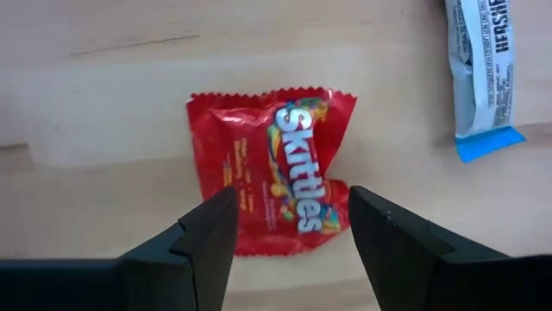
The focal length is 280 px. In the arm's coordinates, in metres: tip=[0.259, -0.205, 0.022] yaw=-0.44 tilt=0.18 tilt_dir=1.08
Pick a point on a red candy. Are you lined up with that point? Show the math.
Red candy: pixel (267, 136)
Spot straight below the gripper: (298, 189)
Error right in the picture ≈ -0.014 m
Error up in the picture ≈ 0.022 m
Picture right, in the arm's axes = (cos(yaw), sin(yaw)) = (cos(-0.44), sin(-0.44)) = (0.905, -0.426)
Picture up, in the arm's axes = (-sin(yaw), cos(yaw)) = (0.426, 0.905)
Move = error right × picture right + error up × picture up = -0.014 × (0.905, -0.426) + 0.022 × (0.426, 0.905) = (-0.003, 0.026) m
Target = tip + move = (0.259, -0.205) + (-0.003, 0.026) = (0.256, -0.179) m
Distance to move = √((-0.003)² + 0.026²) = 0.026 m
Lined up (within 0.02 m)? 0.026 ≥ 0.02, so no
